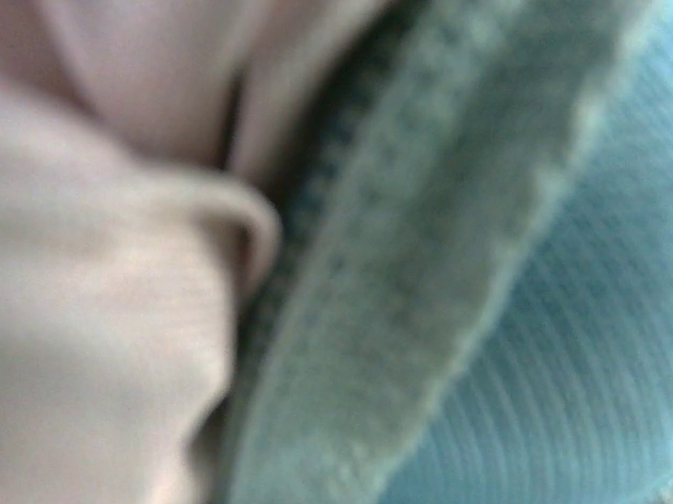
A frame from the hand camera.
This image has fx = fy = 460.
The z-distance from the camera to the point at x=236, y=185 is 5.7 cm.
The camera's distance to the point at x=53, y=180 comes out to 5.1 cm.
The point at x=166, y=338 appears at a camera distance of 5.6 cm.
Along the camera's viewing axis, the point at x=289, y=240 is 6.0 cm out.
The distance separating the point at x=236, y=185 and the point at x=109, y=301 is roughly 2.0 cm.
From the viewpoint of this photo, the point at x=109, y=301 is 5.3 cm away.
